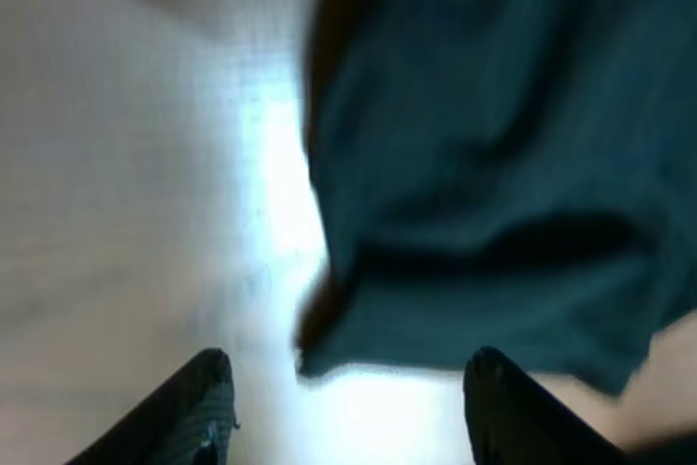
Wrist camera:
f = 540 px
Question: how much to move the arm left or right and up or down so it lines up with the black fabric at column 595, row 140
(Unit: centimeters)
Answer: 8.4 centimetres right; 0.6 centimetres up

Question: How much approach distance remains between the fingertips and the black fabric at column 595, row 140 in centimeters?
Answer: 10.0 centimetres

